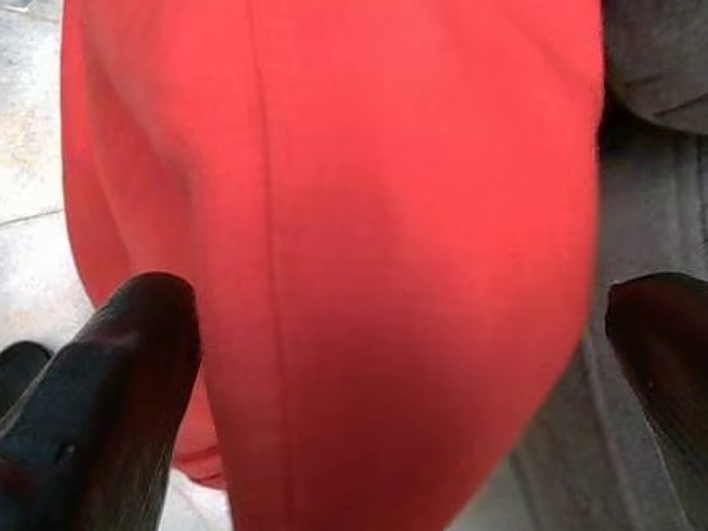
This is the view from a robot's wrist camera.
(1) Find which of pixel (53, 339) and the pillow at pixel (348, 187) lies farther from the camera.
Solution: Pixel (53, 339)
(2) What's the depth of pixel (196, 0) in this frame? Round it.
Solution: 9cm
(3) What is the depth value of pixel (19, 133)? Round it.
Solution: 67cm
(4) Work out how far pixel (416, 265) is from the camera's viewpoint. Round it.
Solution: 8cm
